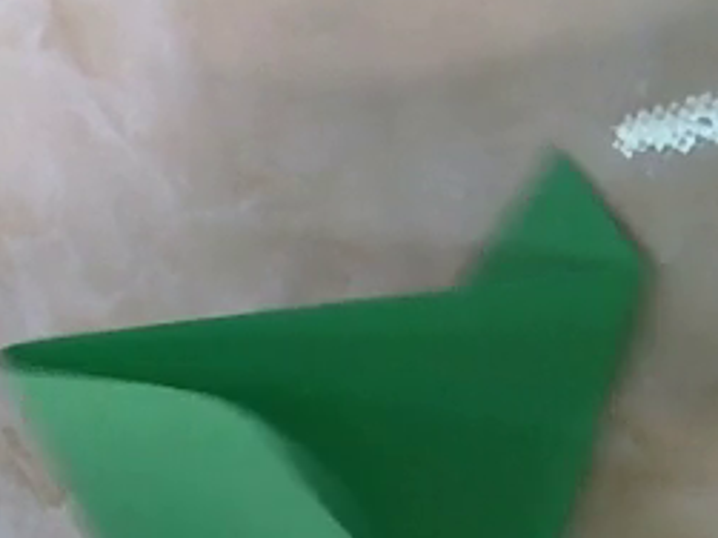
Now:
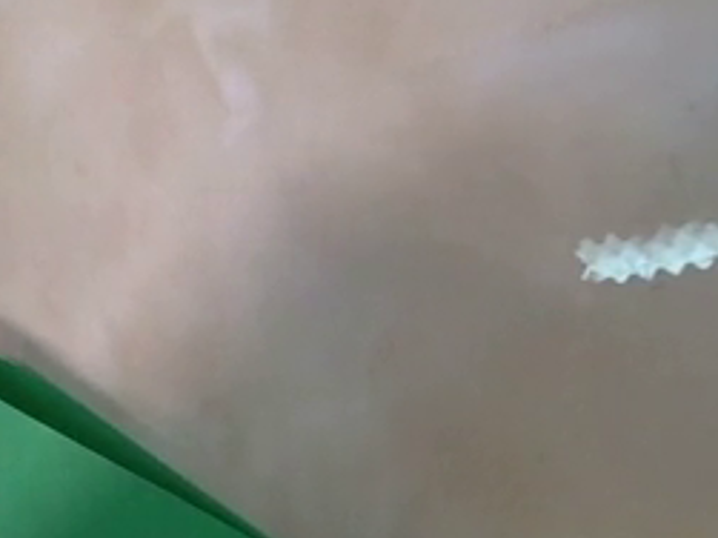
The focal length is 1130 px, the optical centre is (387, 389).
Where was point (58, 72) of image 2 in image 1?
out of view
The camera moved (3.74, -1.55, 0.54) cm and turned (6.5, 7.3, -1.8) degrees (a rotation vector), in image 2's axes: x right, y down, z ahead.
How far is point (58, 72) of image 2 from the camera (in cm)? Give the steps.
Same point in image 1: out of view, so can't triangulate
Estimated depth ≈ 10.1 cm
